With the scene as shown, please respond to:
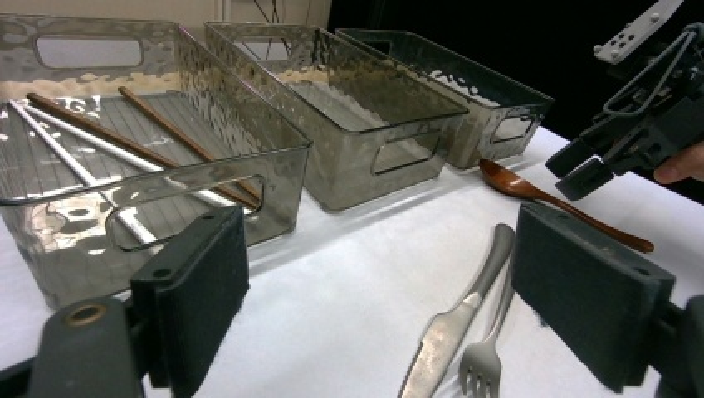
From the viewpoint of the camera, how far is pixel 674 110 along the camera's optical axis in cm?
27.2

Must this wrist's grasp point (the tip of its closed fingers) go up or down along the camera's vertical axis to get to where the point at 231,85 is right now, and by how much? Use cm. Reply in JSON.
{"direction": "up", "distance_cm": 10.2}

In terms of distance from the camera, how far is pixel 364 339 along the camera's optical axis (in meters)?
0.21

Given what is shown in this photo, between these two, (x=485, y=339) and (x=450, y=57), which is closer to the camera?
(x=485, y=339)

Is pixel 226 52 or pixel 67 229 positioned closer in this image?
pixel 67 229

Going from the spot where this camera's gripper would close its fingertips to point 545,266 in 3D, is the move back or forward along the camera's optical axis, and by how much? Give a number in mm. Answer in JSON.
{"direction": "back", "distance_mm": 26}

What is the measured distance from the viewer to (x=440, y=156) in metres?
0.35

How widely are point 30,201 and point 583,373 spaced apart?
309 millimetres

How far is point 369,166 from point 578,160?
0.743ft

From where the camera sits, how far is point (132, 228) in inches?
9.02

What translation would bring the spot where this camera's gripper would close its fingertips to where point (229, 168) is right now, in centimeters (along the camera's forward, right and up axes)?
(8.3, -7.6, 2.4)

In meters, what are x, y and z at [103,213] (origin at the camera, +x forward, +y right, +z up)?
(0.167, -0.116, -0.007)

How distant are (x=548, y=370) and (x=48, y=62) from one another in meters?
0.47

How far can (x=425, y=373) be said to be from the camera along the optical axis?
20.3cm

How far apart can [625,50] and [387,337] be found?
29.9 centimetres

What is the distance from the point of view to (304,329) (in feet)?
0.69

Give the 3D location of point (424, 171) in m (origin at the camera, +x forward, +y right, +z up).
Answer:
(0.352, 0.070, 0.027)

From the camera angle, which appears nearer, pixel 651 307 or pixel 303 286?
pixel 651 307

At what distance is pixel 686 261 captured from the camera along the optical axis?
35.6 cm

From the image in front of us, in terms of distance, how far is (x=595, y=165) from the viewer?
312mm

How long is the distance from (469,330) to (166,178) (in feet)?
0.66

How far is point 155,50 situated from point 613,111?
1.487ft

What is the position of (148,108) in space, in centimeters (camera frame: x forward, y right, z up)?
(35.4, -20.1, 9.0)

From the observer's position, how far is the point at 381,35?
1.809 feet

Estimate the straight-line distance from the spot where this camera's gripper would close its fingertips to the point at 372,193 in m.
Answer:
0.20

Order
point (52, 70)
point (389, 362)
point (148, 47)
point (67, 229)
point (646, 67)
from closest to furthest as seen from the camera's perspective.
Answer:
point (67, 229) → point (389, 362) → point (646, 67) → point (52, 70) → point (148, 47)

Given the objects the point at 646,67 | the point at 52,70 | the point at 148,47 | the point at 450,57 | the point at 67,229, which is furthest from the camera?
the point at 450,57
